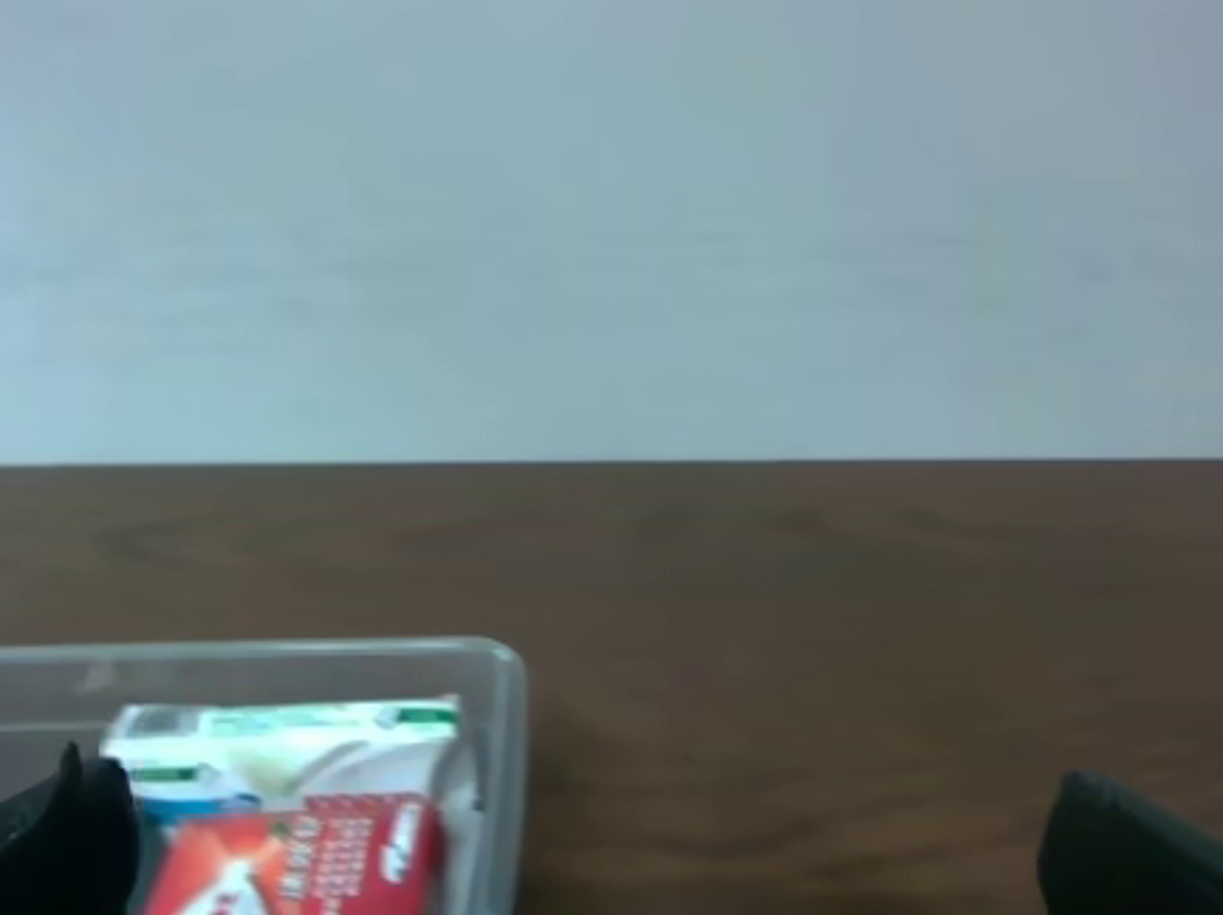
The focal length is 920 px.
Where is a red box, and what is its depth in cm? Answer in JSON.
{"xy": [292, 890], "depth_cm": 26.5}
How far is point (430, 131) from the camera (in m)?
0.54
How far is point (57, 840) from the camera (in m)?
0.08
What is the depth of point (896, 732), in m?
0.41
